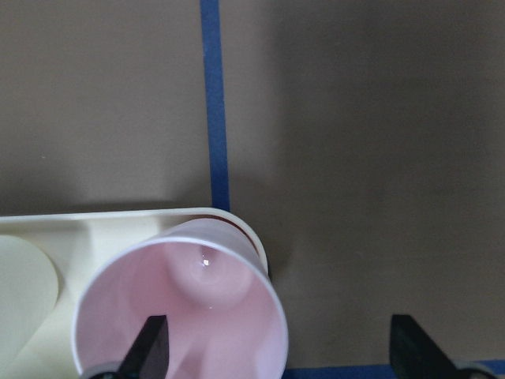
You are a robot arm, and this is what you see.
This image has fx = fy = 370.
1. Camera distance of the pink cup? Tell me briefly.
Looks like 212 mm.
2. Need to know: does aligning with the pink cup require a leftward move of the jaws?
Yep.
3. In the wrist camera, up or down from the end effector centerline, how far is the pink cup? Tell me briefly.
Offset is 3 mm up.
